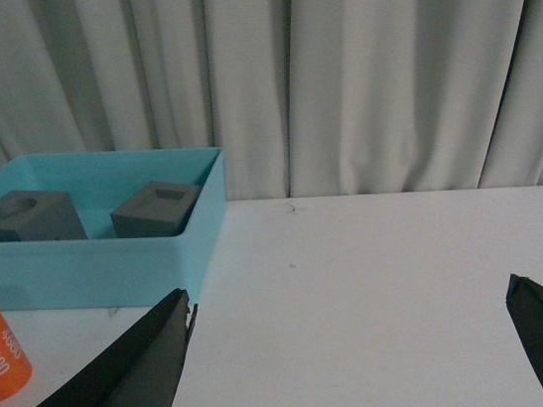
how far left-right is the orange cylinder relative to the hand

That's 271 mm left.

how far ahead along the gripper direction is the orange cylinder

Estimated 152 mm.

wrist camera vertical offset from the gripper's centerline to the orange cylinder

Just 235 mm down.

